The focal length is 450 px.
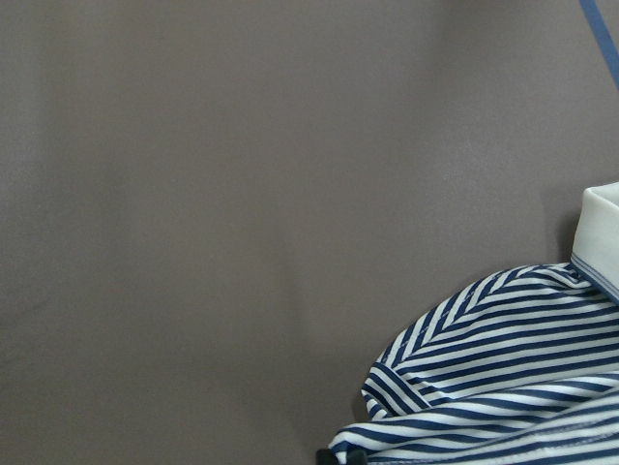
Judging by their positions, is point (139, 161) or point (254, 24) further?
point (254, 24)

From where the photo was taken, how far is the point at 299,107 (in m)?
0.274

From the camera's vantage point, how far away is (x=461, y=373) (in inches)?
8.56

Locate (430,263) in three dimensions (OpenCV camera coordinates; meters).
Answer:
(0.065, 0.015, 0.242)

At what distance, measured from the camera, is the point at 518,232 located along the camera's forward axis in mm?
245

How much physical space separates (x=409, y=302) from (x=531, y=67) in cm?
16.8

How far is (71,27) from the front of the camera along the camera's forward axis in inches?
11.75

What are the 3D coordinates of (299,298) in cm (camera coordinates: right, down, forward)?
(-0.6, 3.4, 23.8)

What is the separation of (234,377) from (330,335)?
2.07 inches

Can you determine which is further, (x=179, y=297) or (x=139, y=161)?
(x=139, y=161)

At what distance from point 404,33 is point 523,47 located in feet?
0.245

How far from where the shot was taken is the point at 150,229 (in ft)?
0.830

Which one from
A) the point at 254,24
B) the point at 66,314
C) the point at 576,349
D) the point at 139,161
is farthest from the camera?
the point at 254,24

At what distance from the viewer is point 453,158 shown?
0.854ft

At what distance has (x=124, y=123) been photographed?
275 mm

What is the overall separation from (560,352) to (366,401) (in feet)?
0.323

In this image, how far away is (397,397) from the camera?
0.211 metres

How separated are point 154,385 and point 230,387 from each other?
3.9 cm

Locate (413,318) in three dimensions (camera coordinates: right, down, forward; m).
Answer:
(0.054, 0.043, 0.233)

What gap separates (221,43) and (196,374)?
20.4cm

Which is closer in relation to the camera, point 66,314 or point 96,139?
point 66,314

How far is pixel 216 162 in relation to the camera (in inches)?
10.42

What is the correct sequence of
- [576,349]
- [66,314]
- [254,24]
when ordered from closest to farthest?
[576,349], [66,314], [254,24]
